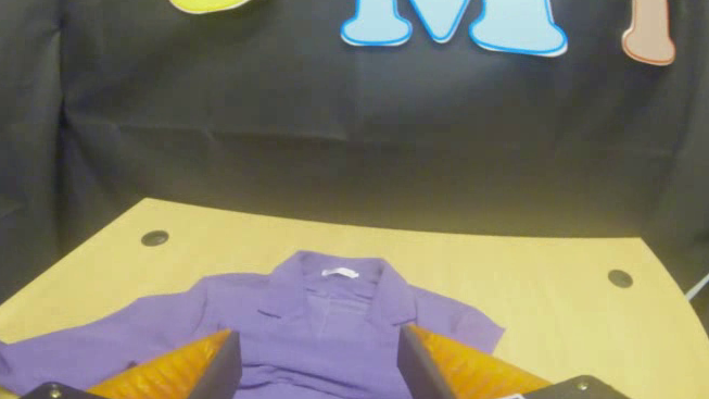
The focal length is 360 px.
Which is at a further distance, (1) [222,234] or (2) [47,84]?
(2) [47,84]

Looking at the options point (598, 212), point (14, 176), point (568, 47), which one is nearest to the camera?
point (568, 47)

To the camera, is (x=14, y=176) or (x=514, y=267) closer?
(x=514, y=267)

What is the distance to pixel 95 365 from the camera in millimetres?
254

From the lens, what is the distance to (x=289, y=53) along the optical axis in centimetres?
53.6

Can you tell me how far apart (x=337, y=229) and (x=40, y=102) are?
3.062 ft

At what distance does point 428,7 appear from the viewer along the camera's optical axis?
1.466 ft

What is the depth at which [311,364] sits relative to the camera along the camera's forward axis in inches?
12.28

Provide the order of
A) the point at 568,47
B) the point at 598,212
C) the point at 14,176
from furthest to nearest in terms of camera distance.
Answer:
the point at 14,176, the point at 598,212, the point at 568,47

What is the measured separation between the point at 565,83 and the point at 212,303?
61.7 centimetres

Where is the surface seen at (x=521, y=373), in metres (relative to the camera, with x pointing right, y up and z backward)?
(0.061, -0.070, -0.099)

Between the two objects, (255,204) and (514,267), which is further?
(255,204)

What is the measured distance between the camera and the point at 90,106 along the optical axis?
67.8 cm

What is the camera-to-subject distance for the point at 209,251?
0.524 metres

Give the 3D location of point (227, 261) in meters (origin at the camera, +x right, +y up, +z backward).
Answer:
(-0.193, -0.111, -0.505)

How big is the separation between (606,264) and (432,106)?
0.441 metres

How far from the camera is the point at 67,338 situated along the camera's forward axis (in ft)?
0.915

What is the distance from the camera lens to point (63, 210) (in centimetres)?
77.7

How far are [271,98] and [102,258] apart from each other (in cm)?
43.6

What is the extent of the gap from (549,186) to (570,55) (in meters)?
0.247

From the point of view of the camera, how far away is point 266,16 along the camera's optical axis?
1.698 feet

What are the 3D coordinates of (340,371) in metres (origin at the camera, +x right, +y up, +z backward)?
(-0.009, -0.193, -0.307)

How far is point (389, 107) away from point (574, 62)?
322 millimetres
